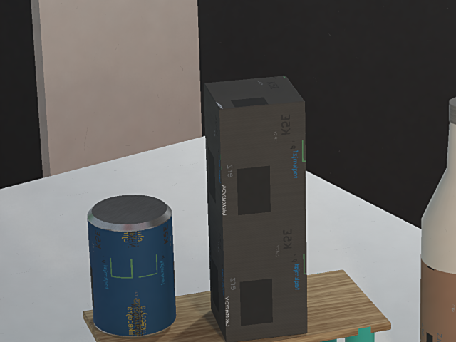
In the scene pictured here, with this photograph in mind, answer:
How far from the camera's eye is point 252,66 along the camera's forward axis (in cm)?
405.6

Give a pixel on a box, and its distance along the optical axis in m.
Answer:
[256, 207], 1.568 m

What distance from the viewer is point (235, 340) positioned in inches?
63.40

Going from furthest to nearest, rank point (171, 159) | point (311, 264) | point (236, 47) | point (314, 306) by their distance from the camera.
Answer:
point (236, 47) > point (171, 159) > point (311, 264) > point (314, 306)

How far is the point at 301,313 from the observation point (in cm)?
161.4

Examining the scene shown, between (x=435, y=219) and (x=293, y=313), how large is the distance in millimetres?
161

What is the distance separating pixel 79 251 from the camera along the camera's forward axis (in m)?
2.095

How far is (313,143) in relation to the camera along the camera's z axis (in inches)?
159.92

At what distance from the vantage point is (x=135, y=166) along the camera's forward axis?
2.333 metres

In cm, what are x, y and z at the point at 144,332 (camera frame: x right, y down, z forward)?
(-7.3, 14.1, 161.7)

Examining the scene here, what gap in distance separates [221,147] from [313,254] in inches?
21.76

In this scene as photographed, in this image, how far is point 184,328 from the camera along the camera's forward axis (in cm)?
163.8

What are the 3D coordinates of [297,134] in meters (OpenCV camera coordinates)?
(0.058, -0.031, 1.551)

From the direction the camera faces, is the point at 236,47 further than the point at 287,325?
Yes

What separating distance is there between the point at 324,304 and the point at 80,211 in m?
0.593

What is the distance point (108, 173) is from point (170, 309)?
701mm

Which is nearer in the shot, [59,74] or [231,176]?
[231,176]

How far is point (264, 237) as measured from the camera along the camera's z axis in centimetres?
158.0
